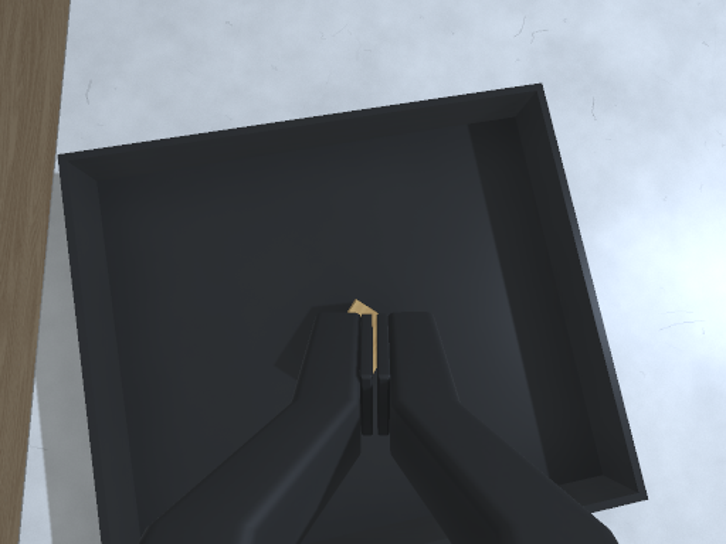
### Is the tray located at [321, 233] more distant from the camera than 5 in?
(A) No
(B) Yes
(B) Yes

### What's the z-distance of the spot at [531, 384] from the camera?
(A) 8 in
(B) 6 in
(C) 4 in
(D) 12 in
(D) 12 in

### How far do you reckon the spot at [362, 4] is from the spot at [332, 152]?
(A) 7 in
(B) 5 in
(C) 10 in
(B) 5 in

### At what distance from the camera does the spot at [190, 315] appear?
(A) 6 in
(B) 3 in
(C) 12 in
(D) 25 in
(C) 12 in

